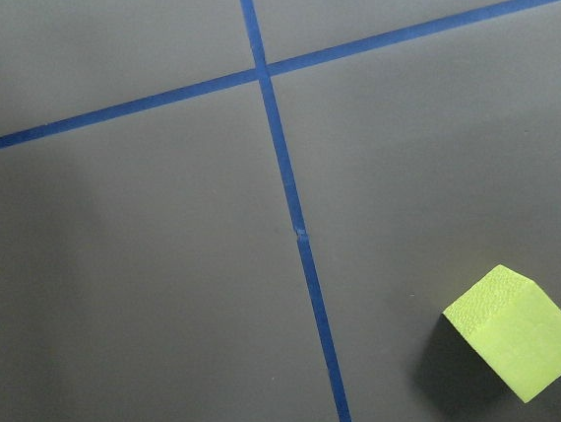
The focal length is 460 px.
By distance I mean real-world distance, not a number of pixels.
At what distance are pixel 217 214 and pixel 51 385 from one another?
0.214m

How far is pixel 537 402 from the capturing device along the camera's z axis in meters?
0.372

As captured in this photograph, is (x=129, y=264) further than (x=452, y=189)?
Yes

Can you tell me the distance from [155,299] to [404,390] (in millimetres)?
222

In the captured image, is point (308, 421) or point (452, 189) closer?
point (452, 189)

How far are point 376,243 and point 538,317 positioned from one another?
0.409 ft

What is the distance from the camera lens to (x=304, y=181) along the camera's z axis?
0.375m

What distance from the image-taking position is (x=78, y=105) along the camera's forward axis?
1.266ft

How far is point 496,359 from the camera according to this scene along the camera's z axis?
1.024ft

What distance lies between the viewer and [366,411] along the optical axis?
38.5 cm

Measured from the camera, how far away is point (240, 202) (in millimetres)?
381

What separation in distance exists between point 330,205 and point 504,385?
0.204 meters

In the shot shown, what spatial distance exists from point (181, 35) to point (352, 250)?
225 mm

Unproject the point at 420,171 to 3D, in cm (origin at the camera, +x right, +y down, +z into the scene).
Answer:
(11.2, -3.2, 36.7)

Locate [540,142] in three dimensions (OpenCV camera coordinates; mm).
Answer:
(204, -54, 357)

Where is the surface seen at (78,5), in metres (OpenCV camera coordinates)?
(-0.169, -0.171, 0.379)

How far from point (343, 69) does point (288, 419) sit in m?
0.294

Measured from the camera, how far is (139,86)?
38.0cm

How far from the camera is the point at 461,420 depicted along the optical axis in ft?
1.241

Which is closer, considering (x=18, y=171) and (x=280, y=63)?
(x=280, y=63)

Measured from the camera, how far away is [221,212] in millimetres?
383
